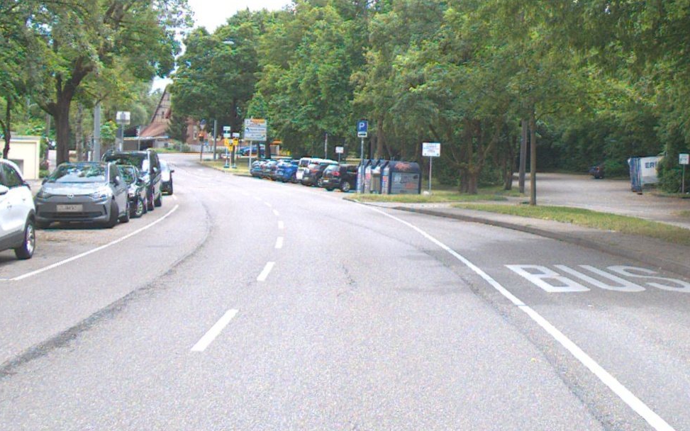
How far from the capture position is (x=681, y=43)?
2551cm

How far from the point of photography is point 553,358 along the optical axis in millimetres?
9494

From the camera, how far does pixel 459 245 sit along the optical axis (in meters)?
22.9

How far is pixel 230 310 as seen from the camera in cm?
1275

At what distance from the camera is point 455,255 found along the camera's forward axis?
66.7ft

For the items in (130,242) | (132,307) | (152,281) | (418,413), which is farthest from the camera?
(130,242)

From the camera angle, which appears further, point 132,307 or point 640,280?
point 640,280

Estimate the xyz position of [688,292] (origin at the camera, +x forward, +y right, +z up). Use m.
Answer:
(14.48, 4.41, -0.94)

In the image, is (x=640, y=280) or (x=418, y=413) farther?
(x=640, y=280)

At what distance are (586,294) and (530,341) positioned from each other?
13.6 ft

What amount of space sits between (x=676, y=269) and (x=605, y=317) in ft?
19.6

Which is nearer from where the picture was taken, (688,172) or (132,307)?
(132,307)

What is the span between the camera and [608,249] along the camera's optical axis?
2143cm

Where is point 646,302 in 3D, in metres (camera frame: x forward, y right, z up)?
(13.29, 3.54, -0.98)

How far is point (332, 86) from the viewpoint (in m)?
71.0

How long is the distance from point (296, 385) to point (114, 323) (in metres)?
3.98

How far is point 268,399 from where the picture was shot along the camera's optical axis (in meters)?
7.83

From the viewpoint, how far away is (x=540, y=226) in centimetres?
2680

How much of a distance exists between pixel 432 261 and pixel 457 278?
2.87 metres

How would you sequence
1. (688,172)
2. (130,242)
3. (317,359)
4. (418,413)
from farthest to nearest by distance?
(688,172)
(130,242)
(317,359)
(418,413)

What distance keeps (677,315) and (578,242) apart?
451 inches

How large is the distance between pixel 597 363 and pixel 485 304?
164 inches

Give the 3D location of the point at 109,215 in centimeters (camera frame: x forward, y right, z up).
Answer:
(2756, -554, 2)
